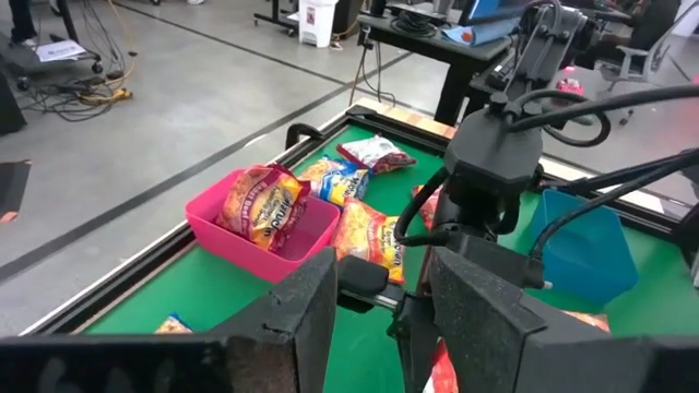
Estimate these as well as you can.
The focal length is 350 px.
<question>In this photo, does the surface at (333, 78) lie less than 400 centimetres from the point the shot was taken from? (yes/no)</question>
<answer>Yes.</answer>
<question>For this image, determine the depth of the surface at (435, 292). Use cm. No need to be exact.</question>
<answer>Looks like 10 centimetres.</answer>
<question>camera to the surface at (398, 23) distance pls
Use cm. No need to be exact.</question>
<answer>The depth is 114 centimetres.</answer>
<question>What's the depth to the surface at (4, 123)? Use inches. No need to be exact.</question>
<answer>The depth is 77 inches.</answer>
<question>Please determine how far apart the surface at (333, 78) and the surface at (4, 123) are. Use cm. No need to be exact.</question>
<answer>241 centimetres or so.</answer>
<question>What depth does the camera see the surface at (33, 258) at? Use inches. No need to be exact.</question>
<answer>Somewhere near 56 inches.</answer>
